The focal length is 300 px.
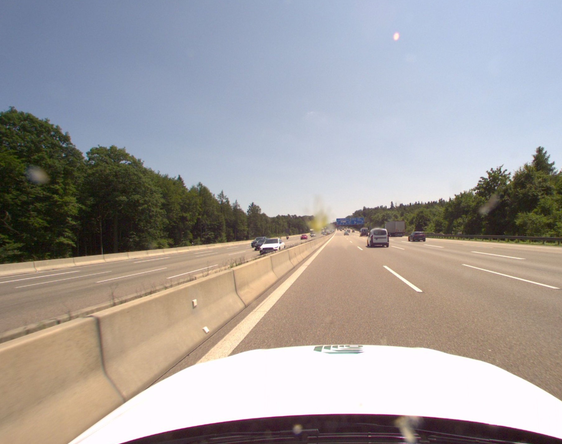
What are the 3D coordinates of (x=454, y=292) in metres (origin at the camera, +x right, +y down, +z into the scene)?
(4.31, 1.72, 6.79)

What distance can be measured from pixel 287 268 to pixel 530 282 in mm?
8109

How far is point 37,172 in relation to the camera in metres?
53.6

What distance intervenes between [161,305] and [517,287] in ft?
26.8

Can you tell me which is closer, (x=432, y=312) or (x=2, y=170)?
(x=432, y=312)

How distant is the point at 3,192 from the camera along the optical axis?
55.2m

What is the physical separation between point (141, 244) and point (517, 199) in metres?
77.3

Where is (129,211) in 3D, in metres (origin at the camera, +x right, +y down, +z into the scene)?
(-27.72, -1.86, 63.66)

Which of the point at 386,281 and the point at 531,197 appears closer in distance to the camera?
the point at 386,281

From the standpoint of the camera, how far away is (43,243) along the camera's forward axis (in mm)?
59349

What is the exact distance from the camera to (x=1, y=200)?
4911 centimetres

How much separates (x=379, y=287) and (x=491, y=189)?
5385 cm

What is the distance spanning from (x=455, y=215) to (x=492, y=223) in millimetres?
16176

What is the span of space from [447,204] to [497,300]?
6623 centimetres

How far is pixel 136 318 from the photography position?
3502mm

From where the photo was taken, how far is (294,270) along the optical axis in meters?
12.2

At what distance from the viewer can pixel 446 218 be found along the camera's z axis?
63360 millimetres

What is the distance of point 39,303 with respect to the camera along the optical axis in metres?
11.0

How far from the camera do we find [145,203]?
214 feet

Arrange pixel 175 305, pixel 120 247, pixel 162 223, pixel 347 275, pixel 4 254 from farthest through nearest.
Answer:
pixel 120 247
pixel 162 223
pixel 4 254
pixel 347 275
pixel 175 305

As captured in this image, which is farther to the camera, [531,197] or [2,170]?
[2,170]

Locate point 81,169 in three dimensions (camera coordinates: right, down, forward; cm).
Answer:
(-3376, -882, 6036)

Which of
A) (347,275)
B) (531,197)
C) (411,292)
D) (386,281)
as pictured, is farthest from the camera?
(531,197)
